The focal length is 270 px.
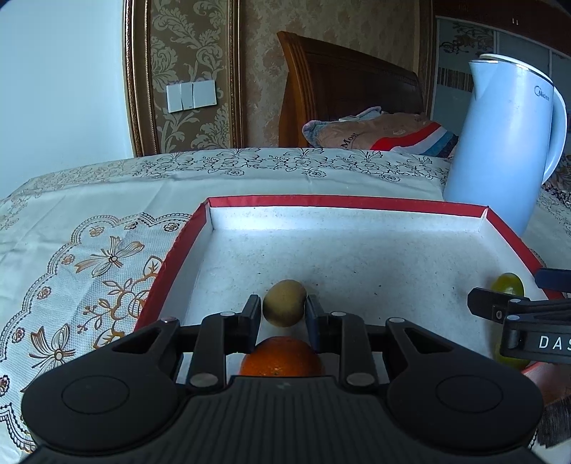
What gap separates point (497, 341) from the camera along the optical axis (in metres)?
0.143

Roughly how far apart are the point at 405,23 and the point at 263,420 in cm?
262.8

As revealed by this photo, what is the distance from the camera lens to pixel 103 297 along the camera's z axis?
180 millimetres

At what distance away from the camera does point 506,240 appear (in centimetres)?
21.3

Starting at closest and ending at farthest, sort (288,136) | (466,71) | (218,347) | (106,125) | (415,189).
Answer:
(218,347), (415,189), (106,125), (288,136), (466,71)

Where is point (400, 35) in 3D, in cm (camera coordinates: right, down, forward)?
(98.0, -167.3, 158.3)

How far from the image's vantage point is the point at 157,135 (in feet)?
2.344

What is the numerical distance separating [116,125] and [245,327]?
2.594 ft

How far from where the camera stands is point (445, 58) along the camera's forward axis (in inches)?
91.18

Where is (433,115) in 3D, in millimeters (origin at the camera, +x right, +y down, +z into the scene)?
(1990, -1604, 2854)

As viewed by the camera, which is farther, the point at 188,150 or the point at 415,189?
the point at 188,150

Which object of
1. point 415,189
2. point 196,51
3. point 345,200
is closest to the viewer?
point 345,200

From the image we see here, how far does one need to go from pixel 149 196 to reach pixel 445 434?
1.227ft

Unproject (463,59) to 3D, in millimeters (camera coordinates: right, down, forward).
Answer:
(2211, -2176, 2152)

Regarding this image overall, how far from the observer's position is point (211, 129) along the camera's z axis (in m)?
0.846

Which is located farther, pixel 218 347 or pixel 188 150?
pixel 188 150

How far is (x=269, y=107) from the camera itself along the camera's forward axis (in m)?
1.038

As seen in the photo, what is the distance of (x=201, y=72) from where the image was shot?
0.717 metres

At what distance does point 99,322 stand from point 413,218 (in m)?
0.299

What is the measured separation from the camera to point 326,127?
0.993 meters

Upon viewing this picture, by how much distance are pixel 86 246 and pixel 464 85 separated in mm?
3739

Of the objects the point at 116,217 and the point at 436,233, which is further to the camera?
the point at 116,217

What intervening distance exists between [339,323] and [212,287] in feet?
0.401
